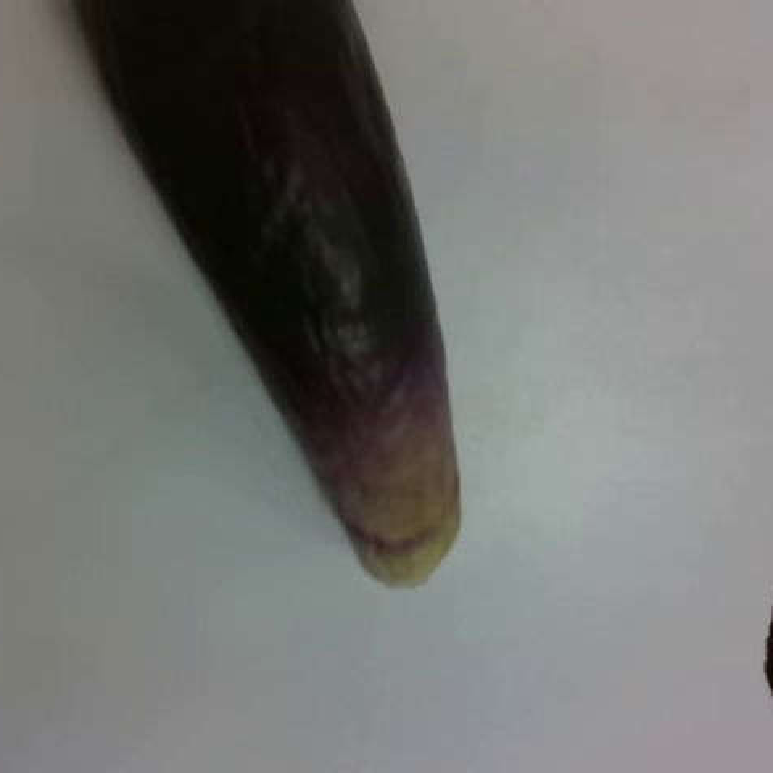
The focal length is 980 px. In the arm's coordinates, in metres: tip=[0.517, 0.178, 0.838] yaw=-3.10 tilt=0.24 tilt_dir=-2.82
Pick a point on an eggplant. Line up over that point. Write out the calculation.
Eggplant: at (250, 105)
Spot straight below the gripper: (276, 423)
Offset right in the image: about -0.003 m
Offset up in the image: about 0.057 m
Image right, in the arm's axes = (cos(yaw), sin(yaw)) = (cos(-3.10), sin(-3.10)) = (-0.999, -0.042)
Image up, in the arm's axes = (-sin(yaw), cos(yaw)) = (0.042, -0.999)
Move = offset right * image right + offset up * image up = -0.003 * (-0.999, -0.042) + 0.057 * (0.042, -0.999) = (0.005, -0.057) m
Goal = tip + move = (0.517, 0.178) + (0.005, -0.057) = (0.522, 0.121) m
Distance to move = sqrt(0.005^2 + (-0.057)^2) = 0.057 m
Lined up before moving (within 0.02 m)? 0.057 >= 0.02, so no
